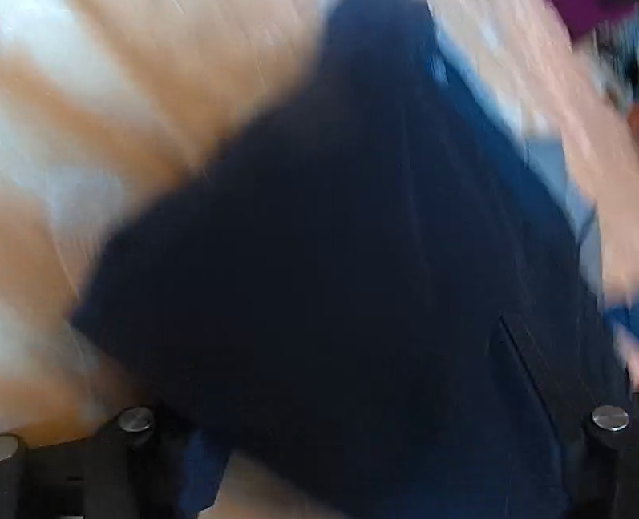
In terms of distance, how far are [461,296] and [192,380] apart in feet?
0.41

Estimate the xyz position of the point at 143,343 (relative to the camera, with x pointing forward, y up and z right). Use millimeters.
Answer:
(101, -19, -38)

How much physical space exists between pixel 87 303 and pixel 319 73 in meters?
0.13

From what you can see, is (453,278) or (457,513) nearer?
(457,513)

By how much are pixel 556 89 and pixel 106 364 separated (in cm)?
64.1

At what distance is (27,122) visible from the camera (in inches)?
3.69

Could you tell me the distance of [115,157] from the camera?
0.11 m

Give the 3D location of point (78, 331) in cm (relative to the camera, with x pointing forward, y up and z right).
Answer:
(9.5, -1.6, -5.1)

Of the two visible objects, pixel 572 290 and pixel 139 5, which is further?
pixel 572 290

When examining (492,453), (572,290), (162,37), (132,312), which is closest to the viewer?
(132,312)

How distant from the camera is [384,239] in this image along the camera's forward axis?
17.0 centimetres

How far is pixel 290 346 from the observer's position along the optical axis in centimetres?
12.8

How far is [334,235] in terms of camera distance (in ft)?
0.50

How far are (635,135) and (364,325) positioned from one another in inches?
63.79

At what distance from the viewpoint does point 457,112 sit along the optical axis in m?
0.26

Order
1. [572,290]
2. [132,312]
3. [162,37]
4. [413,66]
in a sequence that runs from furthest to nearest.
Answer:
[572,290] → [413,66] → [162,37] → [132,312]

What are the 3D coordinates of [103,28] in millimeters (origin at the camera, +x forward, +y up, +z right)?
(114, 60, -61)

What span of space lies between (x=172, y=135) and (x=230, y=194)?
0.91 inches

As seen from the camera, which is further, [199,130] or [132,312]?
[199,130]

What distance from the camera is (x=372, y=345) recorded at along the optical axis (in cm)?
15.0

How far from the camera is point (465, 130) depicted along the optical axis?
0.850 feet

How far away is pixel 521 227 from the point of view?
0.27 metres

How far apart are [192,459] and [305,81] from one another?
0.14m
